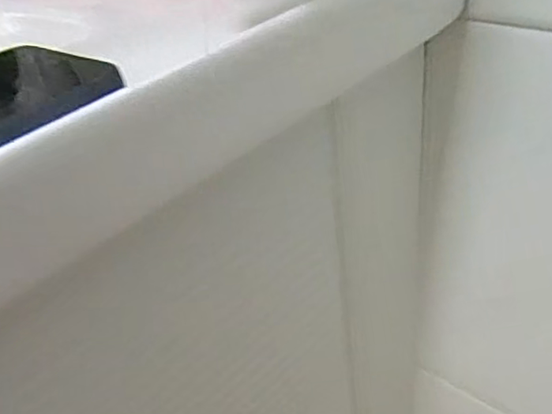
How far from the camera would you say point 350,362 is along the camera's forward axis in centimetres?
40.5

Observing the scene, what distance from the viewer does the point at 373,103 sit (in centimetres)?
31.5

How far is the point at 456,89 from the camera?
34.4 centimetres

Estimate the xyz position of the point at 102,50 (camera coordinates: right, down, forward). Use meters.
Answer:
(-0.095, -0.085, 0.327)

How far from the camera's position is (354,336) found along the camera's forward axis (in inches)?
15.59

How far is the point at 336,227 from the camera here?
338 millimetres

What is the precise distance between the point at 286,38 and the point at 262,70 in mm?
16

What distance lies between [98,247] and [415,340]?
1.135ft

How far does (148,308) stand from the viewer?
9.37 inches

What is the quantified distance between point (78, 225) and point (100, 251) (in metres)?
0.014

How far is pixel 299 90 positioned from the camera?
240 millimetres

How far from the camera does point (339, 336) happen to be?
386 mm

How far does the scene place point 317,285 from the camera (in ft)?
1.128

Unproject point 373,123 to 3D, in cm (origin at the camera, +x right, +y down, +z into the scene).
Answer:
(5.6, -4.6, 32.8)

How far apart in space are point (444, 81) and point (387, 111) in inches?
1.61

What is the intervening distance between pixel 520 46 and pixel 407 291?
19.5cm

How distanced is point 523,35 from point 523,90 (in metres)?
0.033

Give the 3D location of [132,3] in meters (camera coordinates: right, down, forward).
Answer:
(-0.087, -0.122, 0.366)
